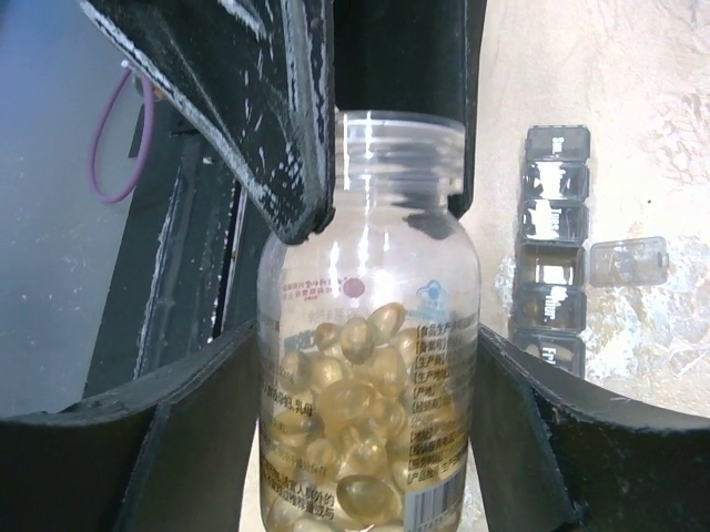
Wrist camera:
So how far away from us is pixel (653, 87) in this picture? 31 centimeters
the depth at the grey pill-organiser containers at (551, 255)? 28 centimeters
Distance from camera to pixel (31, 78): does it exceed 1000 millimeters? No
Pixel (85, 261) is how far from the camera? 40 centimeters
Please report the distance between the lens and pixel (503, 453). 10 centimeters
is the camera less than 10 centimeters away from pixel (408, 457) Yes
